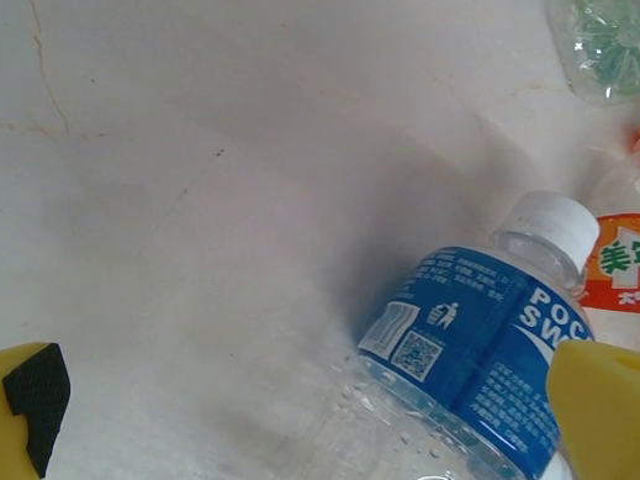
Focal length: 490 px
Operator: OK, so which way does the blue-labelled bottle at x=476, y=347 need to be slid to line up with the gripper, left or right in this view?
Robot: Left
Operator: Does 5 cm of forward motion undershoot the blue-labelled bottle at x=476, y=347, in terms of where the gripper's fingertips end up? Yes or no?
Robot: No
